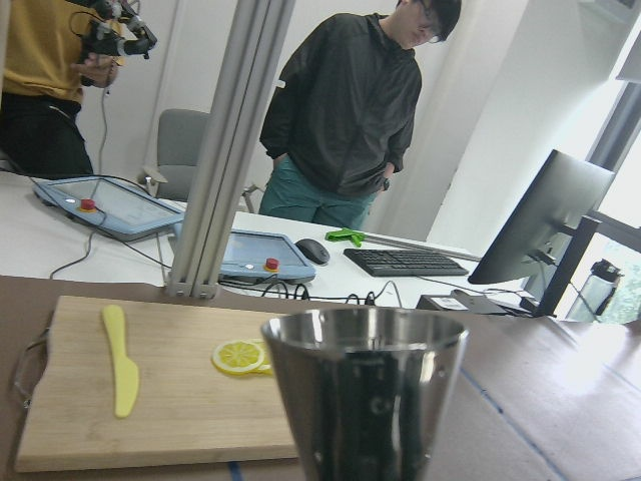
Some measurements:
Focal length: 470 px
Which is farther away in this picture, pixel (335, 210) or pixel (265, 90)? Reply in plain English.
Probably pixel (335, 210).
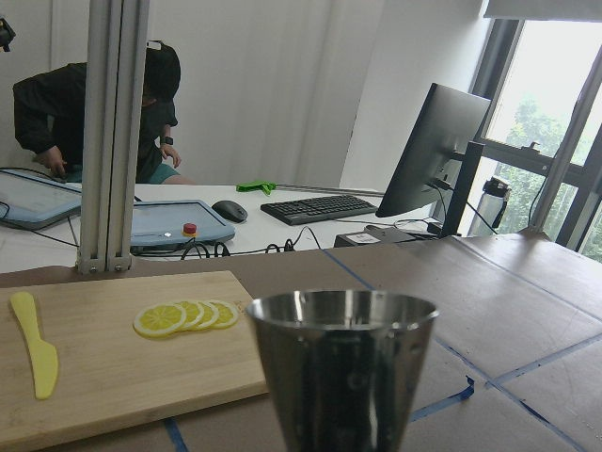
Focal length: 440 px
Which is farther away in this picture, pixel (425, 125) or pixel (54, 58)? Reply in plain English.
Probably pixel (54, 58).
